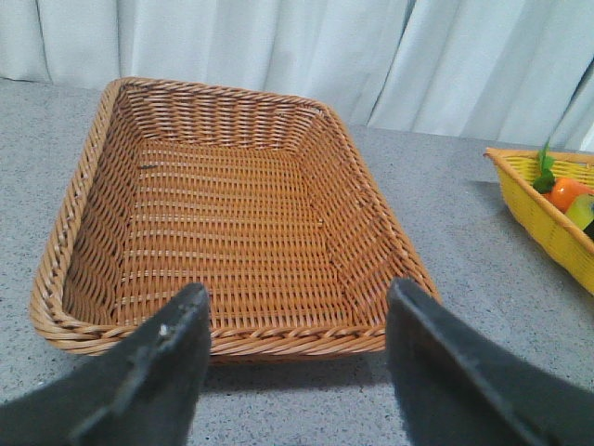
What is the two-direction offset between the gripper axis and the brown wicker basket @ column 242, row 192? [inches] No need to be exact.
2 in to the left; 3 in down

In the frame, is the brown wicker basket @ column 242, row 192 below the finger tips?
no

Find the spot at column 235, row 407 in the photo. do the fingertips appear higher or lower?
higher

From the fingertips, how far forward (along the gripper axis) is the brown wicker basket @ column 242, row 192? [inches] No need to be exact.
about 13 in

